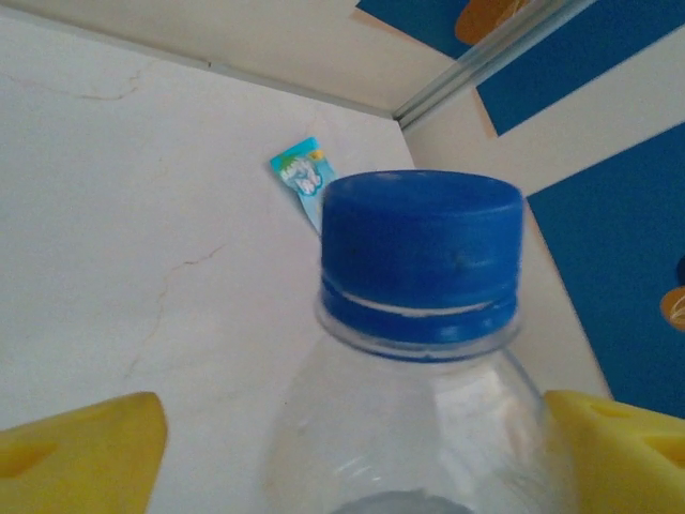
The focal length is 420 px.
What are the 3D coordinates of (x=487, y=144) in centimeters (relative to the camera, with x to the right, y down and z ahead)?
(24.0, -18.7, 69.8)

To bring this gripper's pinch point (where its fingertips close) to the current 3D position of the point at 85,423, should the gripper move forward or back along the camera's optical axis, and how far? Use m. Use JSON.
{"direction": "back", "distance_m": 0.018}

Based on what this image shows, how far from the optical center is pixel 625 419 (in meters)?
0.075

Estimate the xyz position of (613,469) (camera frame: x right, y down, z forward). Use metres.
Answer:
(0.045, 0.035, 0.069)

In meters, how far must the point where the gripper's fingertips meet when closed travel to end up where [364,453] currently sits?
0.024

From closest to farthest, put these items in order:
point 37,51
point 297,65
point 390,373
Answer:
point 390,373 → point 37,51 → point 297,65

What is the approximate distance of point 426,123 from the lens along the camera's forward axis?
2.527 ft

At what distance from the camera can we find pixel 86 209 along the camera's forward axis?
0.331 m

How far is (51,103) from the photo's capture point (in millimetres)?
343

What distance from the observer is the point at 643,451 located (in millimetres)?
65

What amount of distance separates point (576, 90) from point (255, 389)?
59.7cm

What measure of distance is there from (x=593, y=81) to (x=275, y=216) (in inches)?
19.36

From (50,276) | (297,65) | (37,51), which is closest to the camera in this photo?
(50,276)

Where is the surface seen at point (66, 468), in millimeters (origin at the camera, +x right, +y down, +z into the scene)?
(-42, 32, 64)

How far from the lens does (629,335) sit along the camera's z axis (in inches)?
22.99

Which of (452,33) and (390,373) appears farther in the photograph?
(452,33)

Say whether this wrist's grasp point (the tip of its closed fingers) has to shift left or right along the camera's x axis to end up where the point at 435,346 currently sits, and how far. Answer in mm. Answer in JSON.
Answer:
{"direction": "right", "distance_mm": 19}

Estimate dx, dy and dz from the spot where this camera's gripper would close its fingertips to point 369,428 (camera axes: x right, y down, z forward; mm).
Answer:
(5, 10, 17)

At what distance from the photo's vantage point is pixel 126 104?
15.33 inches

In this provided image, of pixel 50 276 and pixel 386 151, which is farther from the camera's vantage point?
pixel 386 151

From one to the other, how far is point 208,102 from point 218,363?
11.07 inches

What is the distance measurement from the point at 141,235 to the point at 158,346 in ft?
0.313

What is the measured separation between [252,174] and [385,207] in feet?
1.302

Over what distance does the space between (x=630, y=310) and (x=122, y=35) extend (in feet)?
2.346

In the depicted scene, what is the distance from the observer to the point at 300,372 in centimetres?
40.6

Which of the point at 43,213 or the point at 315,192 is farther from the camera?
the point at 315,192

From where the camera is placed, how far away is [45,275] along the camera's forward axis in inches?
11.61
